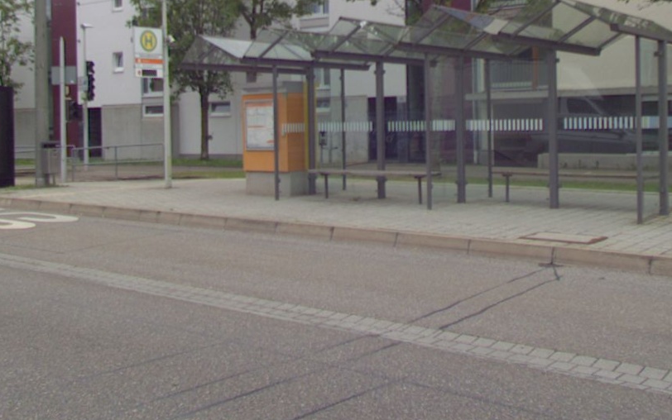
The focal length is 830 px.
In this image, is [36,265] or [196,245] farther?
[196,245]

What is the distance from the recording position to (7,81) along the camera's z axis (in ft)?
123

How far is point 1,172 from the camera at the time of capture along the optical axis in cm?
1906

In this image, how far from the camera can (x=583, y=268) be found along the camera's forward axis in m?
8.47

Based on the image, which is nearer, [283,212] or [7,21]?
[283,212]

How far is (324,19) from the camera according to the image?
3095 centimetres

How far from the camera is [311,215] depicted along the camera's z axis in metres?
11.9

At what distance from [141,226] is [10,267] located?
124 inches

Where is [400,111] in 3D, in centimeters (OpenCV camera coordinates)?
(231, -349, 2970)

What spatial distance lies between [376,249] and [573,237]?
2241 millimetres

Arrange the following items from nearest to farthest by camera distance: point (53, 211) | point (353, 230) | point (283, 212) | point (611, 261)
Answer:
1. point (611, 261)
2. point (353, 230)
3. point (283, 212)
4. point (53, 211)

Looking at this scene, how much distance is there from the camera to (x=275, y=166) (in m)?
14.5

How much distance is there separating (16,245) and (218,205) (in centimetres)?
340

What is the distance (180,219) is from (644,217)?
21.4 ft

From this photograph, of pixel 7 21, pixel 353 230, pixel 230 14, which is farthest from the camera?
pixel 7 21

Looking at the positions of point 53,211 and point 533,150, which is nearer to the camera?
point 53,211

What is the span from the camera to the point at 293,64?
548 inches

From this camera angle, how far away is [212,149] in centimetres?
3494

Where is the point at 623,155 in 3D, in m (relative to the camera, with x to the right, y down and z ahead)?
(8.29, -1.57, 24.18)

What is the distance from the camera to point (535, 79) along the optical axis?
27145 millimetres

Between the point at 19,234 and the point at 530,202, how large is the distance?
7.66m

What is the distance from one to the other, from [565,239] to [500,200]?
4028 millimetres

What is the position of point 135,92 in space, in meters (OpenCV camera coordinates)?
(-8.95, -5.10, 36.16)
